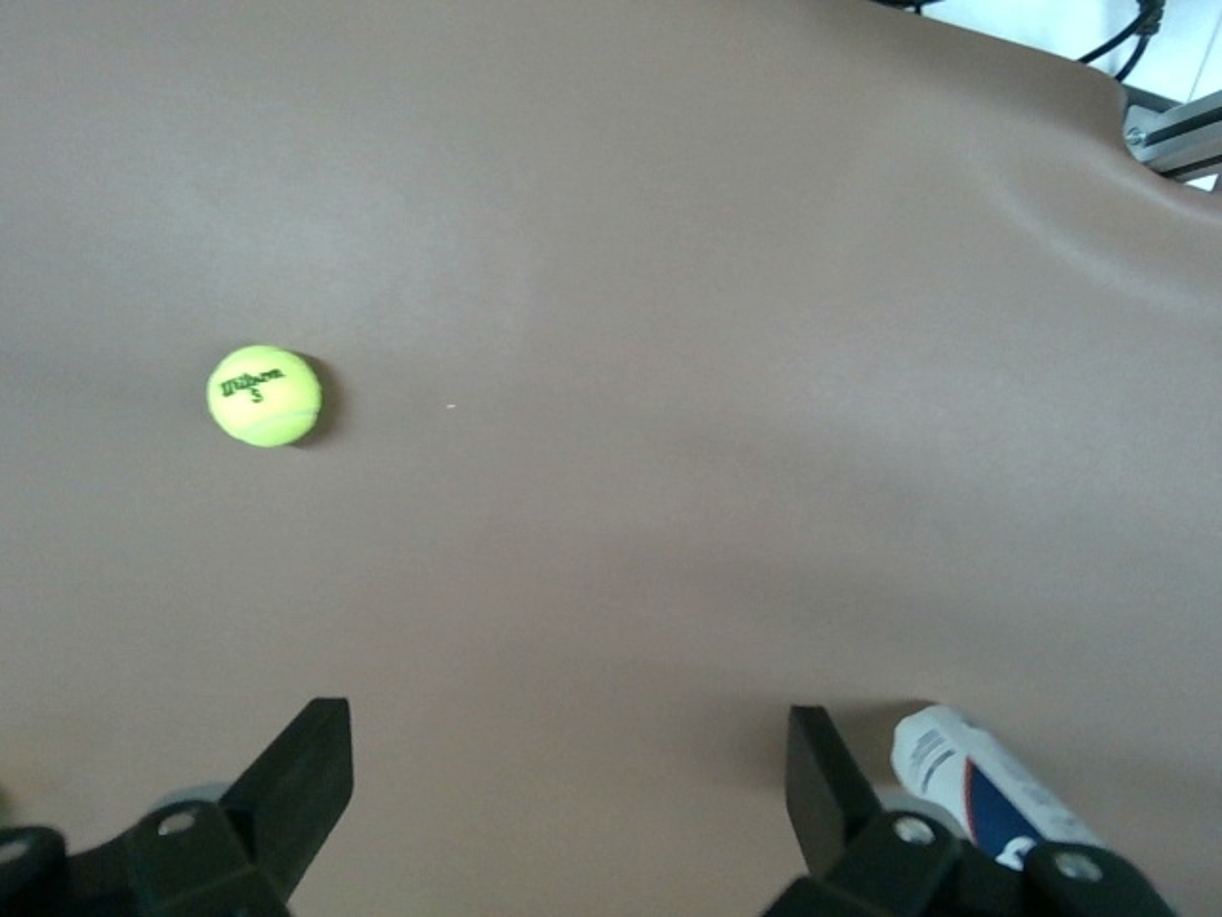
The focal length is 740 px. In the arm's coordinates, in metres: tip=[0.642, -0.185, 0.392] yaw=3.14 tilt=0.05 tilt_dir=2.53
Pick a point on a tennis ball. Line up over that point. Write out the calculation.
Tennis ball: at (264, 392)
Going straight down, the gripper lands at: (580, 487)
Gap right in the picture ~ -0.204 m
Gap up in the picture ~ 0.077 m
Picture right, in the arm's axes = (cos(yaw), sin(yaw)) = (cos(3.14), sin(3.14)) = (-1.000, 0.002)
Picture up, in the arm's axes = (-sin(yaw), cos(yaw)) = (-0.002, -1.000)
Move = gap right * picture right + gap up * picture up = -0.204 * (-1.000, 0.002) + 0.077 * (-0.002, -1.000) = (0.204, -0.077) m
Target = tip + move = (0.642, -0.185) + (0.204, -0.077) = (0.846, -0.262) m
Distance to move = sqrt(0.204**2 + (-0.077)**2) = 0.218 m
Lined up before the move (within 0.02 m)? 0.218 >= 0.02, so no
